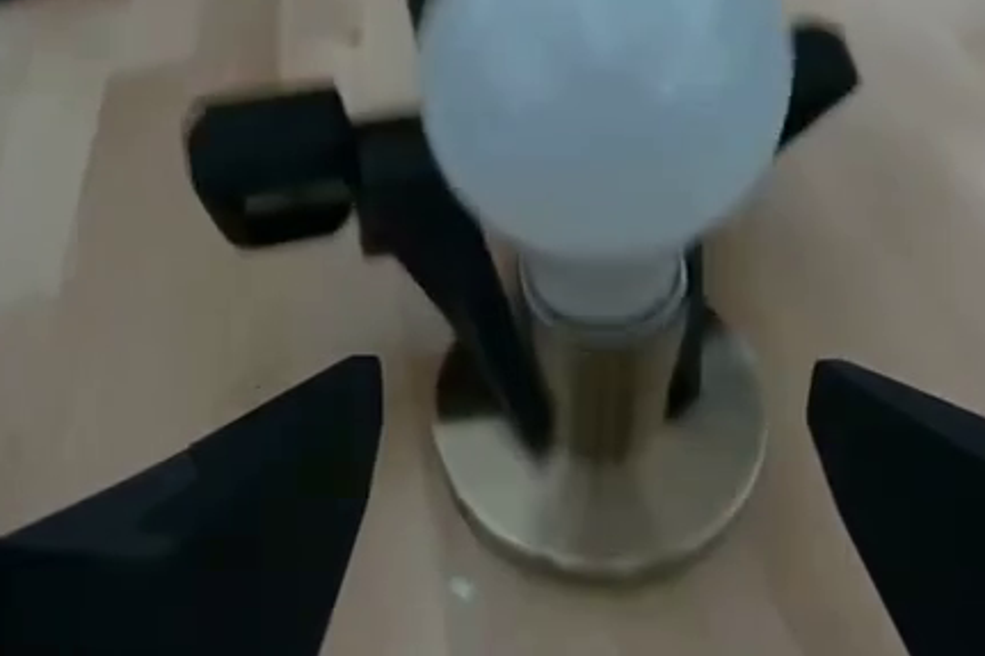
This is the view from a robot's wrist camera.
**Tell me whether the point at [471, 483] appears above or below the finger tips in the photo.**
below

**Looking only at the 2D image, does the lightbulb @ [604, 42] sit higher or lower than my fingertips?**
higher

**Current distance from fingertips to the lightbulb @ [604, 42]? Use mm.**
49

